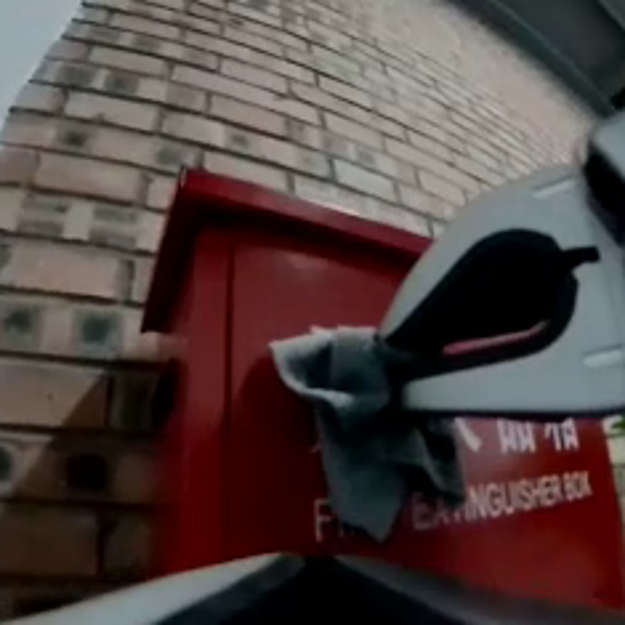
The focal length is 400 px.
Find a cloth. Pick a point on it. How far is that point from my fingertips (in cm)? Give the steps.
Where the fingertips would meet: pixel (318, 543), depth ≈ 11.0 cm
Cloth: pixel (384, 450), depth ≈ 16.3 cm
Forward = object depth − fingertip depth = 16.3 − 11.0 = 5.3 cm
Right of the fingertips ≈ 3.1 cm
Down from the fingertips ≈ -1.5 cm
Straight-line distance = √(forward² + right² + down²) = √(5.3² + 3.1² + (-1.5)²) = 6.3 cm
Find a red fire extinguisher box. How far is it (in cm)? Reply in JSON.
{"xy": [253, 267], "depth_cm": 18.6}
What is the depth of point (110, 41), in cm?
46.7
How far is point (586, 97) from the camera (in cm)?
202.2
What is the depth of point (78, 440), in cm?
30.2
